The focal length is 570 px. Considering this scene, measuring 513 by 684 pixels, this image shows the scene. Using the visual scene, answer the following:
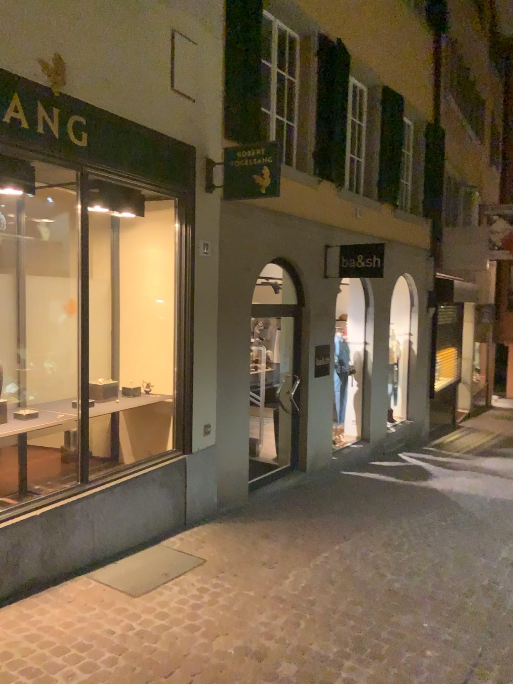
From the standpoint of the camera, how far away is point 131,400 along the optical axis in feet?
15.5

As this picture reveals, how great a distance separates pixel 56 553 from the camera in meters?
3.77

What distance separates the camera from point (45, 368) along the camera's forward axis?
456cm

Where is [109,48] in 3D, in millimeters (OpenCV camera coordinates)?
(-1020, -2003, 3971)

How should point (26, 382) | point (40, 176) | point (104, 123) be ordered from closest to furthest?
point (40, 176) → point (104, 123) → point (26, 382)

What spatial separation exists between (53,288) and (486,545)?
4.29m

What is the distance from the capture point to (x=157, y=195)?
465 centimetres

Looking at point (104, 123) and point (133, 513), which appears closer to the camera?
point (104, 123)

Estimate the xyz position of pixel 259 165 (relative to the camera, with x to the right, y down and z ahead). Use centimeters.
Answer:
(3, -144, 484)

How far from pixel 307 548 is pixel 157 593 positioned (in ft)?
4.69

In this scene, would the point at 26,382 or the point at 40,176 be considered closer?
the point at 40,176

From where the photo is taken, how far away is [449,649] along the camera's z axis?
3.25 m

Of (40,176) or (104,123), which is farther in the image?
(104,123)

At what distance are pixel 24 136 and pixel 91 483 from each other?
7.88 feet

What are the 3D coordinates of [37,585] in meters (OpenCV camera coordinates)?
(-1.39, 1.60, 3.62)

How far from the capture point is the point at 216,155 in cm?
499

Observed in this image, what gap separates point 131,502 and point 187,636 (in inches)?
57.8

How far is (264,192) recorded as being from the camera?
4.89m

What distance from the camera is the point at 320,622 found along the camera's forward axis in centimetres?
342

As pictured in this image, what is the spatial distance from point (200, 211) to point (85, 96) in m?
1.42

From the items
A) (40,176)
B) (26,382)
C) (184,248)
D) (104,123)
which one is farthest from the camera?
(184,248)

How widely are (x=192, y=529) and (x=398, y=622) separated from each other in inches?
80.5

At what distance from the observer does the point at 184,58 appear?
4723mm
